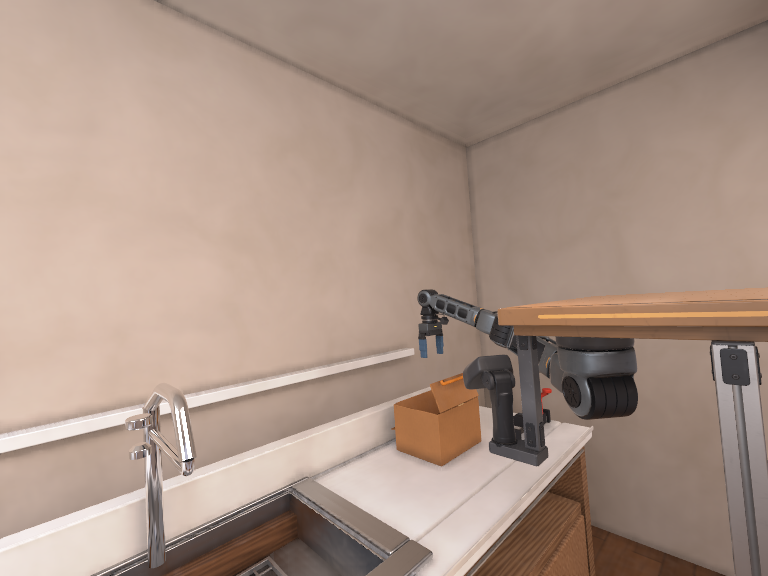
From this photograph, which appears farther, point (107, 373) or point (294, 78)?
point (294, 78)

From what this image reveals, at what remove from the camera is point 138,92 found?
4.063 ft

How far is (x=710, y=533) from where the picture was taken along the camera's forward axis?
1.777 meters

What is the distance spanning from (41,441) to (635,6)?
265.7cm

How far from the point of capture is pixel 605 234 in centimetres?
208.3

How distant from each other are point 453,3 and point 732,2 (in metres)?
1.225

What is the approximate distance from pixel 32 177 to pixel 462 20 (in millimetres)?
1679

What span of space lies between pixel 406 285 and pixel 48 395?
1641 mm

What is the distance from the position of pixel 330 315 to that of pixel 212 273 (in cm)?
59.0

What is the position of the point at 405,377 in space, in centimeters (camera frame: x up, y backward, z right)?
(-54.3, -209.1, 13.1)

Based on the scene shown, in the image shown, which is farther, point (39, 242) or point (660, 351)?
point (660, 351)

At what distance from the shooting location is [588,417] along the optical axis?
0.730 metres

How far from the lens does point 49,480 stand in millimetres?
1013

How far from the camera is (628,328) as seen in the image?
1.642 ft

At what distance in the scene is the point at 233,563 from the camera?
0.937 meters

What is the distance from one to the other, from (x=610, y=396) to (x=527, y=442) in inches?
8.42

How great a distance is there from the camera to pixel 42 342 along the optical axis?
3.360 feet

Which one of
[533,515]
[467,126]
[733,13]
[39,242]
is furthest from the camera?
[467,126]

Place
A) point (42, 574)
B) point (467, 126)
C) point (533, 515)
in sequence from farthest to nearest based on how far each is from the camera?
1. point (467, 126)
2. point (533, 515)
3. point (42, 574)

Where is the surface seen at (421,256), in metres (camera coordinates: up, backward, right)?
(0.209, -2.280, 0.248)

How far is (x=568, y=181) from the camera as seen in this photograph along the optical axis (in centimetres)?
222.5

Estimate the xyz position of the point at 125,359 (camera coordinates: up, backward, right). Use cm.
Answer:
(-24.0, -115.8, -86.9)

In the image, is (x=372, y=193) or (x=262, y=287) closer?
(x=262, y=287)
